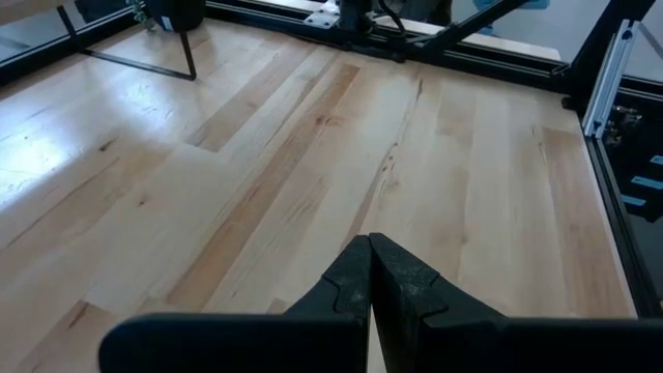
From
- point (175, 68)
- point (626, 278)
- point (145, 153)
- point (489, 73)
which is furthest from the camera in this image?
point (489, 73)

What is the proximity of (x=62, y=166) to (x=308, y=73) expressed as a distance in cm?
32.7

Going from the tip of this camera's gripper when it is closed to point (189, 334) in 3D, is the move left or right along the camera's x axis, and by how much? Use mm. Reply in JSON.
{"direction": "left", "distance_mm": 25}

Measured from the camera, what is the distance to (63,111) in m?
0.403

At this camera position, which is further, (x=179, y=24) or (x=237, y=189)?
(x=179, y=24)

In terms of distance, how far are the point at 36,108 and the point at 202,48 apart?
24.1cm

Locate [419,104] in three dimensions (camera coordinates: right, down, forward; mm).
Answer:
(119, -119, 467)

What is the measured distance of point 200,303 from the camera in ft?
0.824

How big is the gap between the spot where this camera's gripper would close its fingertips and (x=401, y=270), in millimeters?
34

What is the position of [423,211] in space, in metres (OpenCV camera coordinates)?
(0.088, 0.022, 0.329)

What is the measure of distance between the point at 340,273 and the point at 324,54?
1.757ft

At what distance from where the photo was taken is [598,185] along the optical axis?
378 millimetres

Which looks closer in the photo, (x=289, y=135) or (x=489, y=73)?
(x=289, y=135)

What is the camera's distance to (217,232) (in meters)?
0.296

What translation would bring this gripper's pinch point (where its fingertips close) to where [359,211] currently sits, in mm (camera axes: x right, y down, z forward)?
(15, 2, 214)

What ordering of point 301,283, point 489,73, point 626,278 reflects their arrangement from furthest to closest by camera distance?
point 489,73
point 626,278
point 301,283

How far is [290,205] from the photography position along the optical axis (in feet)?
1.058

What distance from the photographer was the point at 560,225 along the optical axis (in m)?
0.330

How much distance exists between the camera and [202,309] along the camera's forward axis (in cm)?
24.8

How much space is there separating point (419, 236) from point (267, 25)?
493 millimetres

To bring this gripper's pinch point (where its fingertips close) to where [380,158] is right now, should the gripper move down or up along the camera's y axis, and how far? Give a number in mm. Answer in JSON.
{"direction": "up", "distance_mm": 55}

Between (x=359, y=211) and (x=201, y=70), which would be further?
(x=201, y=70)

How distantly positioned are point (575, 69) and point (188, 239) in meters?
0.566

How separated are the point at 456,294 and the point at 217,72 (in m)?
0.508

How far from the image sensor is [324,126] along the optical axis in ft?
1.361

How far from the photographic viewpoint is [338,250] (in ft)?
0.957

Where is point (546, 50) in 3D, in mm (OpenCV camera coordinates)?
(412, -270, 642)
